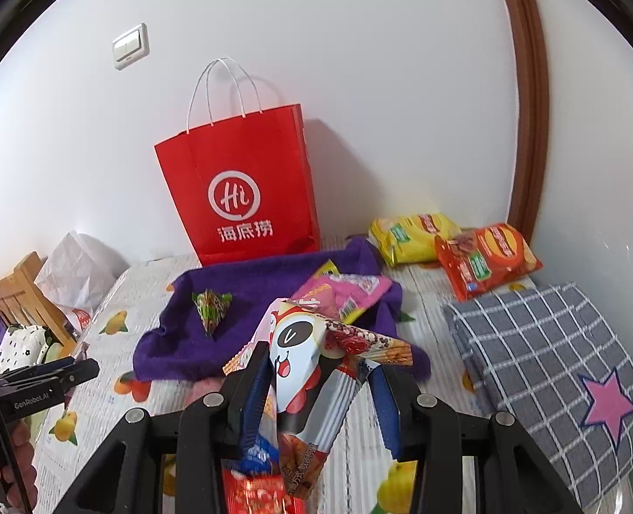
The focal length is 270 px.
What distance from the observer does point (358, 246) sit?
44.6cm

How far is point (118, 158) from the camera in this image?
0.47 m

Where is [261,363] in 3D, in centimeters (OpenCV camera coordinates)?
(-2.1, 4.0, 9.6)

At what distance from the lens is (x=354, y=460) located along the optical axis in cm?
20.6

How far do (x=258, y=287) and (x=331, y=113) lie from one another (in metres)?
0.34

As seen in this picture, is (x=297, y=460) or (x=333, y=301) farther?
(x=333, y=301)

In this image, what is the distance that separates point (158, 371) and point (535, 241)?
2.571 ft

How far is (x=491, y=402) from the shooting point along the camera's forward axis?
0.21 meters

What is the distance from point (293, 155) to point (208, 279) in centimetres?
26.0

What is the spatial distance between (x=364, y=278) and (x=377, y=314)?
2.05 inches

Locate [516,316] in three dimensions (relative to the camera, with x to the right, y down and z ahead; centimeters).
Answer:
(27.2, 7.5, 28.6)

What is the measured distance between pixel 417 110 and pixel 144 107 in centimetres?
54.1

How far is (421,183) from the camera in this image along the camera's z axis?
51.3 centimetres

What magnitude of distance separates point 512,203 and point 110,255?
1.06m

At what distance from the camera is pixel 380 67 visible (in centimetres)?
38.9

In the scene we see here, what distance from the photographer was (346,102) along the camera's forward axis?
431 mm

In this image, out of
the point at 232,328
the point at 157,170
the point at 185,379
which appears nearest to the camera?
the point at 185,379

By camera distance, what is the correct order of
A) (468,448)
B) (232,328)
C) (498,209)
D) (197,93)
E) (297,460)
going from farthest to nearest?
(498,209), (197,93), (232,328), (297,460), (468,448)

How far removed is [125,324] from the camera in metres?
0.41

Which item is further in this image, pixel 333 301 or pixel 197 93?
pixel 197 93

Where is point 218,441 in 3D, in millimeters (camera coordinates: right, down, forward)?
(-28, 51, 59)

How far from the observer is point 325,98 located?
1.404ft
